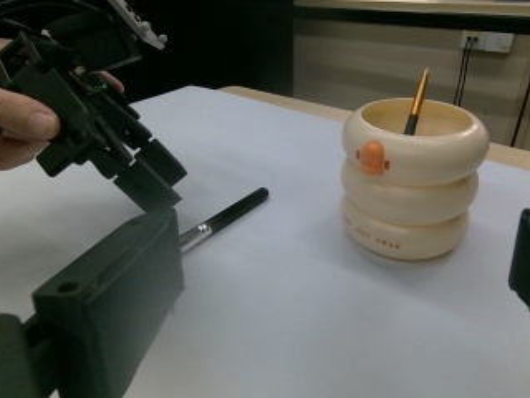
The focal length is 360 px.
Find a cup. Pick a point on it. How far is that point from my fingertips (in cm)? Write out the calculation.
Where the fingertips would meet: pixel (340, 218), depth ≈ 11.2 cm
Cup: pixel (409, 173), depth ≈ 22.5 cm
Forward = object depth - fingertip depth = 22.5 - 11.2 = 11.3 cm
Right of the fingertips ≈ 5.2 cm
Down from the fingertips ≈ -2.2 cm
Distance = √(forward² + right² + down²) = √(11.3² + 5.2² + (-2.2)²) = 12.6 cm
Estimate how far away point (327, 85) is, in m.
1.733
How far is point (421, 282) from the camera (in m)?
0.253
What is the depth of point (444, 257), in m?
0.275
